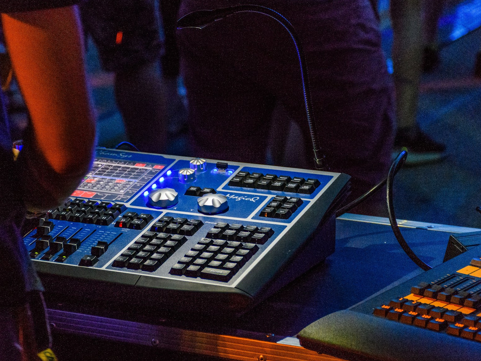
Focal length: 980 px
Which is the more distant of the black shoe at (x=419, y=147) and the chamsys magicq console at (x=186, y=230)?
the black shoe
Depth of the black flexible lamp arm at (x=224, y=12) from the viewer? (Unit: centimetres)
161.2 centimetres
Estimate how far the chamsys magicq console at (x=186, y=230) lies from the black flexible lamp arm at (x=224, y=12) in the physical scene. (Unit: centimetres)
40.3 centimetres
